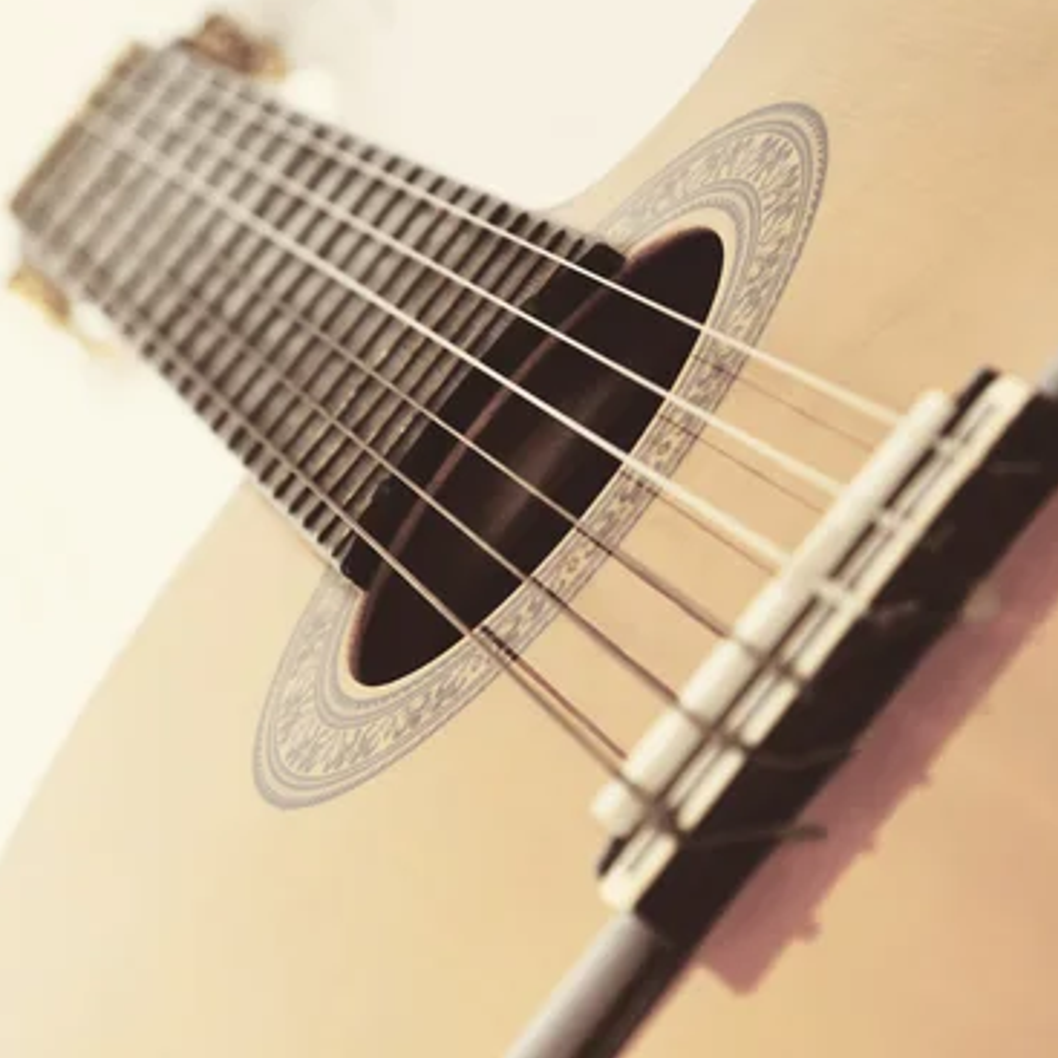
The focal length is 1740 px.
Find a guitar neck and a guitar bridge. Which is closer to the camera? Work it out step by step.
Guitar neck: pixel (281, 272), depth ≈ 41.9 cm
Guitar bridge: pixel (825, 650), depth ≈ 25.7 cm
Depths: 25.7 < 41.9
Closer: guitar bridge
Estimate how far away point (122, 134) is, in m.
0.498
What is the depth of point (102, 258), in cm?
47.4
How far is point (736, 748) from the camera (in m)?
0.259
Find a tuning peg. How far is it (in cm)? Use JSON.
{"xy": [53, 307], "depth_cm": 52.5}
